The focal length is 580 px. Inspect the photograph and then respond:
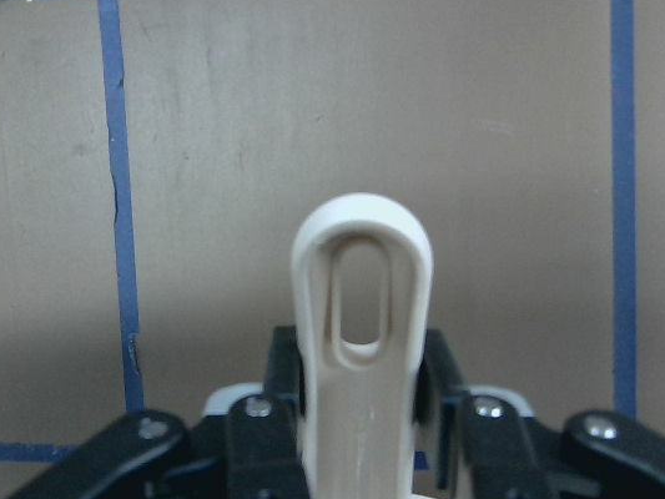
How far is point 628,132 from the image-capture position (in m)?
0.258

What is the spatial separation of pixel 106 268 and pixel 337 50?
0.157 m

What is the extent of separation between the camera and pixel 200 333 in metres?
0.285

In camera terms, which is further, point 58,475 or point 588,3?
point 588,3

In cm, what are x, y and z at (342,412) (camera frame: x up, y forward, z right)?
(-4.4, 15.9, 0.3)

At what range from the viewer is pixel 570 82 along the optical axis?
0.851 ft

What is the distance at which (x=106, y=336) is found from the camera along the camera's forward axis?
29.0 cm

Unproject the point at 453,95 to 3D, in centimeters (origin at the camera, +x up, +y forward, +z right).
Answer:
(7.1, 26.5, 5.6)

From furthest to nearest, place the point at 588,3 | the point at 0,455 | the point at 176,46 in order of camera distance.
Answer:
the point at 0,455 → the point at 176,46 → the point at 588,3

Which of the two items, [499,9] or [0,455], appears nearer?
[499,9]

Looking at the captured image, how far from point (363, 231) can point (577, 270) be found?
0.165 meters

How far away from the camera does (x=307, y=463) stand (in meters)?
0.148

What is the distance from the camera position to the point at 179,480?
0.330 ft

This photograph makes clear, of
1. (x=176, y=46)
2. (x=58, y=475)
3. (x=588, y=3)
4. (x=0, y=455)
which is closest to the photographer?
(x=58, y=475)

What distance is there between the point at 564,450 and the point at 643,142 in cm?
19.8

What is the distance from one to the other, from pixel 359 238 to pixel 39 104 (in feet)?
0.738

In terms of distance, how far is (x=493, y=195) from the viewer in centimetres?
26.6

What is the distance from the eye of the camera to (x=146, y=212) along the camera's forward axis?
0.932 ft

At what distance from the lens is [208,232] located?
0.923ft

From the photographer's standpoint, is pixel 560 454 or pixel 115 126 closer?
pixel 560 454

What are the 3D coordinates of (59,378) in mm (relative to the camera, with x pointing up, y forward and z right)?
(-66, 294, -140)

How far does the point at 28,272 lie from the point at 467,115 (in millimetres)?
232

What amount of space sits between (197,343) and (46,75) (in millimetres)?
156
